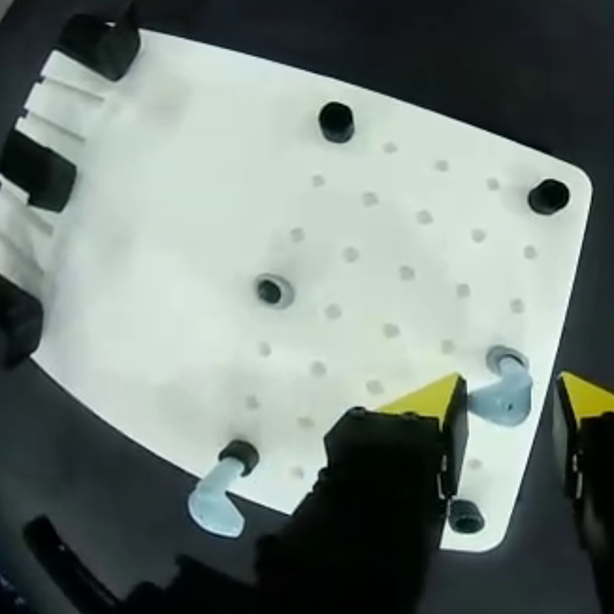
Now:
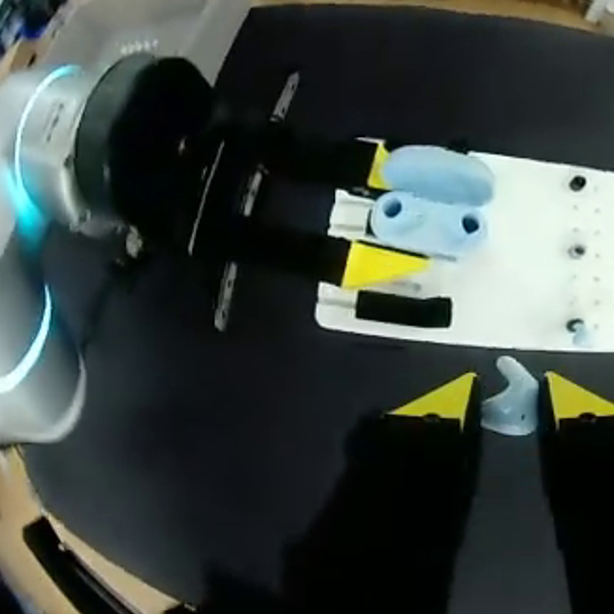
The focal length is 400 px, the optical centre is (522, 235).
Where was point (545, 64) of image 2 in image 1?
out of view
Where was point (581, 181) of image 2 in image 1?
[343, 119]
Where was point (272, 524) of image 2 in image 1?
out of view
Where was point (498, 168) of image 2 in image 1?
[204, 74]
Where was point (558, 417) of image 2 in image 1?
on the gripper
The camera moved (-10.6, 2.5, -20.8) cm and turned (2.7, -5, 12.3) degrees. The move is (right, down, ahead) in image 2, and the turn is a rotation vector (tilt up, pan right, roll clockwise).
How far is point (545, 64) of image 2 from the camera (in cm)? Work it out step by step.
Match in image 1: out of view, so can't triangulate
Depth ≈ 38.4 cm
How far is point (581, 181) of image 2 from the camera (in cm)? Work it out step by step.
Match in image 1: (343, 119)
Lens distortion: too large to triangulate
Depth ≈ 33.7 cm
